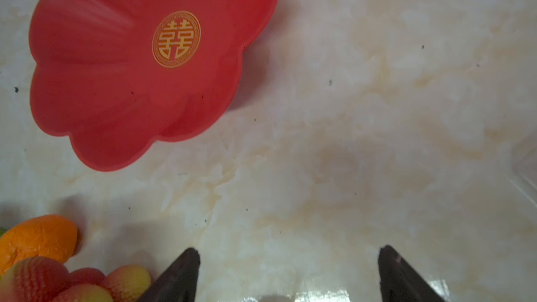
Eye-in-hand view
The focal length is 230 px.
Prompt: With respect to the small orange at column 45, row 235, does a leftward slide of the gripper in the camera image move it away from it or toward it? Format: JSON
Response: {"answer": "toward it"}

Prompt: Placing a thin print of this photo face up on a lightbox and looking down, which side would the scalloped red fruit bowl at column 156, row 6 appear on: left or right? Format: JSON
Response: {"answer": "left"}

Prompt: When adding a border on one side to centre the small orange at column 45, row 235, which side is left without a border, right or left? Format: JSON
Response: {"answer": "right"}

